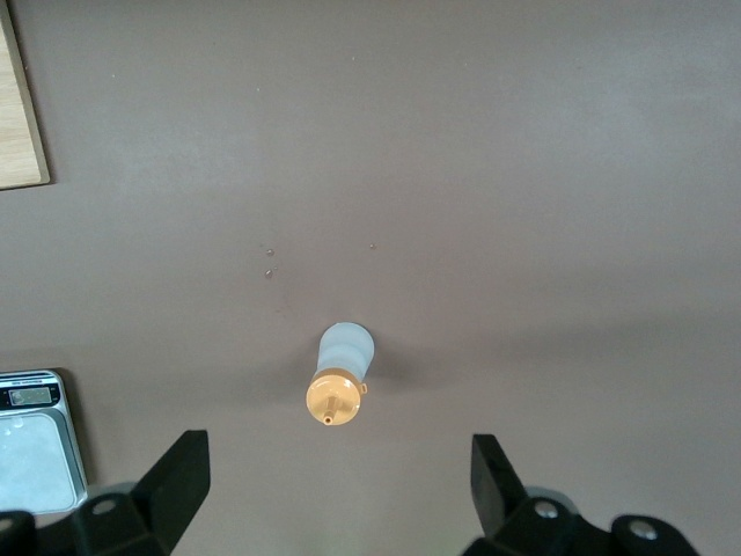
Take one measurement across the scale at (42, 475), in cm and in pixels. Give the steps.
Physical span ≈ 19.8 cm
Opposite edges: (43, 370), (43, 512)
Span in pixels = 512 - 370 = 142 px
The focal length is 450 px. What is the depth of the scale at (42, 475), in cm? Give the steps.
Distance from the camera = focal length · physical span / span in pixels = 450 · 19.8 / 142 = 62.7 cm
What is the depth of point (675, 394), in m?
0.589
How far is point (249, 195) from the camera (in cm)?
55.5
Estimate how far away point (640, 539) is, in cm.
9.3
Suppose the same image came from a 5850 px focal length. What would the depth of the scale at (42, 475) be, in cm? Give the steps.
Distance from the camera = focal length · physical span / span in pixels = 5850 · 19.8 / 142 = 815.7 cm
